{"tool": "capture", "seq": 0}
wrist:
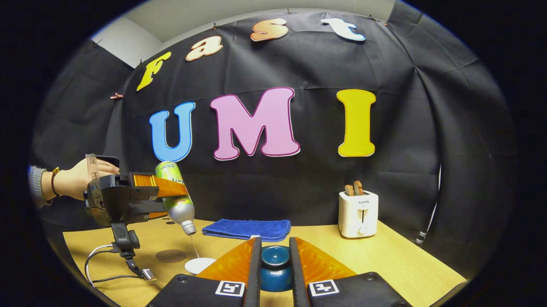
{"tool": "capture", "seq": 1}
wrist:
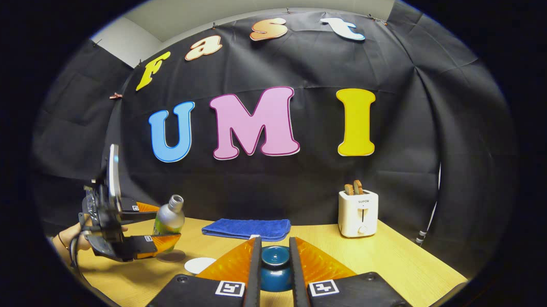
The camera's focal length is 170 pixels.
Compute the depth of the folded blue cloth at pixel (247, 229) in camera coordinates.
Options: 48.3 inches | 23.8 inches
23.8 inches
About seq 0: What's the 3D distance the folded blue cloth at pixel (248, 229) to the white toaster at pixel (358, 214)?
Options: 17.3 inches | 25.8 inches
17.3 inches
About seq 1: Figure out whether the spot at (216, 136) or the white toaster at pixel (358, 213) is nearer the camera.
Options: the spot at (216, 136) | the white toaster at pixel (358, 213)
the white toaster at pixel (358, 213)
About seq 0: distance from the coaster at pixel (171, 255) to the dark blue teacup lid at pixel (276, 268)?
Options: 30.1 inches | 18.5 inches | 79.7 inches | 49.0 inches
18.5 inches
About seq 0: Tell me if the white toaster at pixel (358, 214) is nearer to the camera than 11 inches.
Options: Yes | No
No
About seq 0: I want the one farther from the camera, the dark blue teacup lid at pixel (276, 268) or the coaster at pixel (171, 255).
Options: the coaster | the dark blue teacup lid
the coaster
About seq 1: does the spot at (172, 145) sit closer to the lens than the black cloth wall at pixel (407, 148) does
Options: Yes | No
No
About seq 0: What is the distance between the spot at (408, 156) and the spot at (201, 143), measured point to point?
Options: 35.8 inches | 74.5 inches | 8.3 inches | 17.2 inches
35.8 inches
